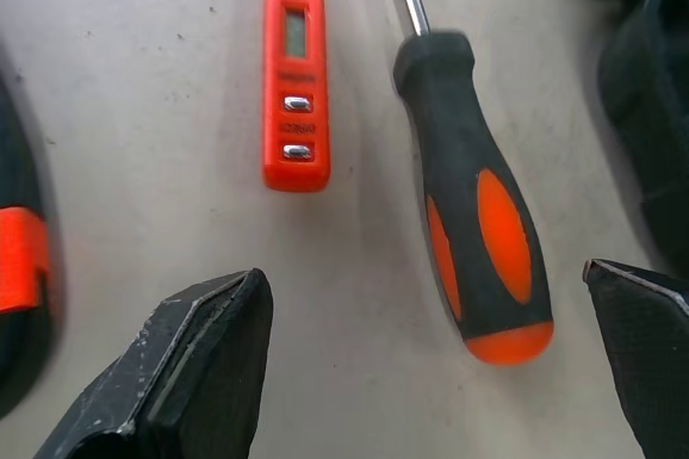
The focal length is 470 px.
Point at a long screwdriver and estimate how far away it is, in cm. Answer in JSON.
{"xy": [485, 244], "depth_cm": 12.4}
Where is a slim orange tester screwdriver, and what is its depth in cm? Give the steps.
Pixel: (295, 116)
Endpoints: (264, 82), (327, 82)
Size in pixels = 327 − 264 = 63 px
Real size ≈ 1.7 cm
Depth = focal length × real size ÷ size in pixels = 470 × 1.7 ÷ 63 = 12.7 cm
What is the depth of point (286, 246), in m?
0.131
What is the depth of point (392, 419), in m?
0.126
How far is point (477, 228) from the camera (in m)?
0.125
